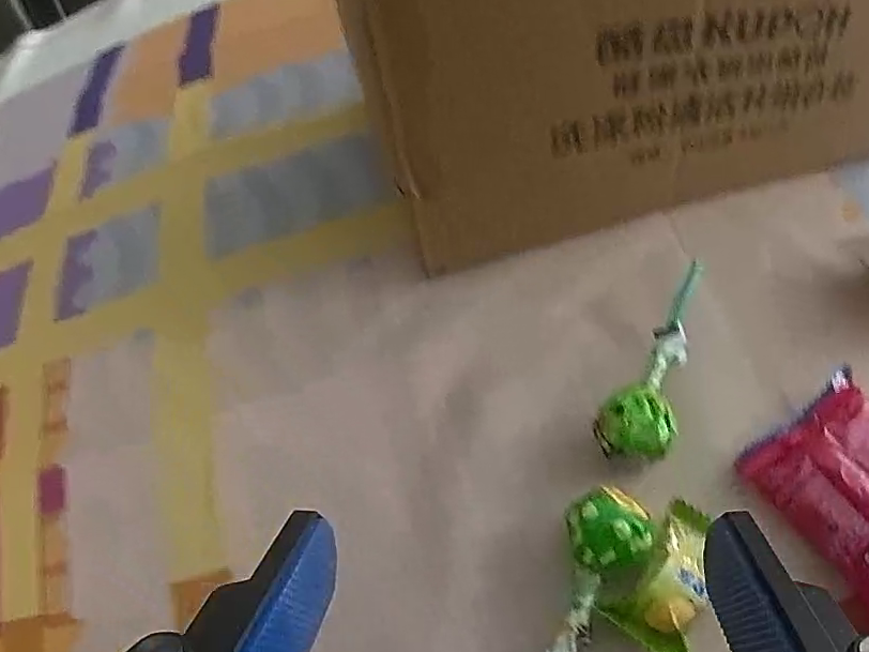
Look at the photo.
If a printer prints this photo starting from its top edge, which of the small green candy @ (x=612, y=533) or the green lollipop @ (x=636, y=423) gets printed first? -> the green lollipop
To turn away from the green lollipop, should the wrist camera pan right or left? -> left
If I flick the green lollipop sideways toward whichever left-or-right border of the image is closest, does it go left or right? -> right
